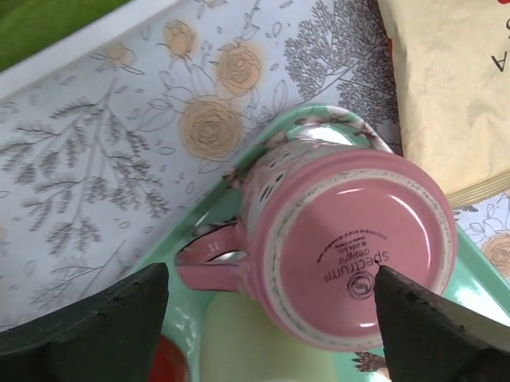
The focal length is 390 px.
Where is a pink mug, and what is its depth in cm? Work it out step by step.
Pixel: (345, 214)
Opposite edges: (283, 329), (369, 149)
Span in pixels = √((369 − 283)² + (329 − 149)²) = 199 px
Real span ≈ 7.8 cm
Distance from the camera = focal length × real span / span in pixels = 390 × 7.8 / 199 = 15.3 cm
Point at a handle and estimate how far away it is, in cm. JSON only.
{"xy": [206, 274], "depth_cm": 19.5}
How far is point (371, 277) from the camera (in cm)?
15.9
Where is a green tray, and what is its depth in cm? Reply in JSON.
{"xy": [478, 288], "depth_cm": 30.0}
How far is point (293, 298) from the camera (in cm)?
15.5
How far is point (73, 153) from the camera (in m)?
0.243
